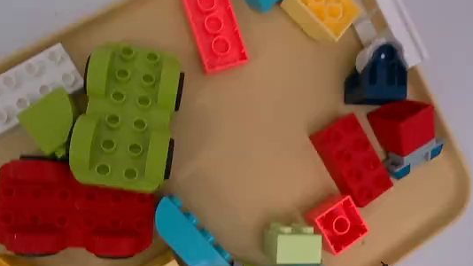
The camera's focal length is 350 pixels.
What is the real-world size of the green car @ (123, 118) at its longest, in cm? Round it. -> I'd guess 9 centimetres.
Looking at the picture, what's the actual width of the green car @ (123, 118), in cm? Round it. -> Around 5 centimetres across.
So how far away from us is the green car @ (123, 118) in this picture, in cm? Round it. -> I'd say 21 centimetres.
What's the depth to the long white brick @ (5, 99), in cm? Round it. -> 22 centimetres, roughly.
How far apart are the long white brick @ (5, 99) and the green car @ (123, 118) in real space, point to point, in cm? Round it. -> It's about 8 centimetres.
